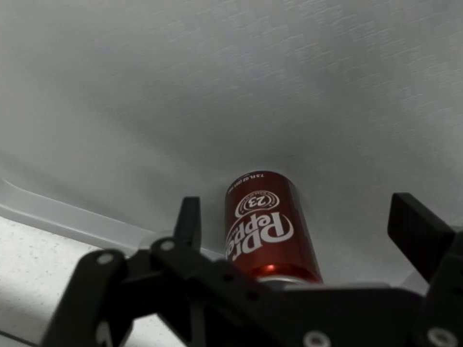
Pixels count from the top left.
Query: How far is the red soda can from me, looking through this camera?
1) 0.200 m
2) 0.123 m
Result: 1) 0.200 m
